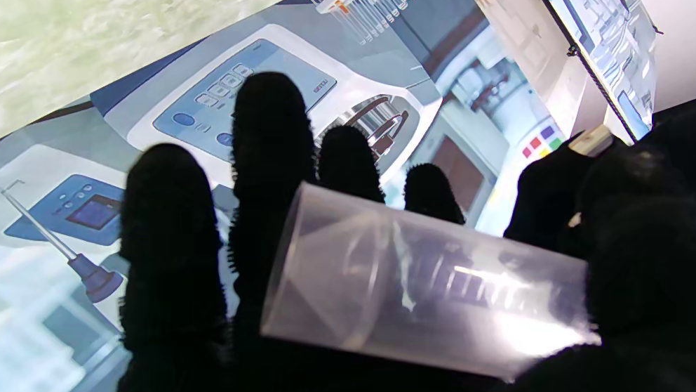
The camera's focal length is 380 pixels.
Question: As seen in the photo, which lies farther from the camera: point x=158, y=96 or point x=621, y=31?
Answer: Point x=621, y=31

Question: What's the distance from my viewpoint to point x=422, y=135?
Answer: 95.7cm

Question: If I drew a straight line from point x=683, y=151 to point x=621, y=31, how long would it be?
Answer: 232.5cm

